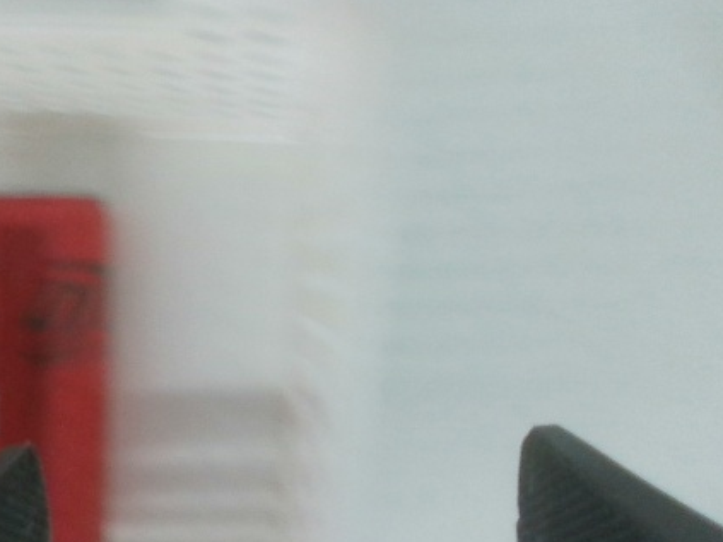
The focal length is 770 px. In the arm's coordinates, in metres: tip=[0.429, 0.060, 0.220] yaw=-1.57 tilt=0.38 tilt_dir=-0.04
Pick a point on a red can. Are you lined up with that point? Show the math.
Red can: at (28, 238)
Where the gripper would land: (272, 377)
Error right in the picture ~ -0.080 m
Error up in the picture ~ 0.055 m
Picture right, in the arm's axes = (cos(yaw), sin(yaw)) = (cos(-1.57), sin(-1.57)) = (0.001, -1.000)
Picture up, in the arm's axes = (-sin(yaw), cos(yaw)) = (1.000, 0.001)
Move = error right * picture right + error up * picture up = -0.080 * (0.001, -1.000) + 0.055 * (1.000, 0.001) = (0.055, 0.080) m
Target = tip + move = (0.429, 0.060) + (0.055, 0.080) = (0.484, 0.140) m
Distance to move = sqrt(0.055**2 + 0.080**2) = 0.097 m
Lined up (within 0.02 m)? 0.097 >= 0.02, so no
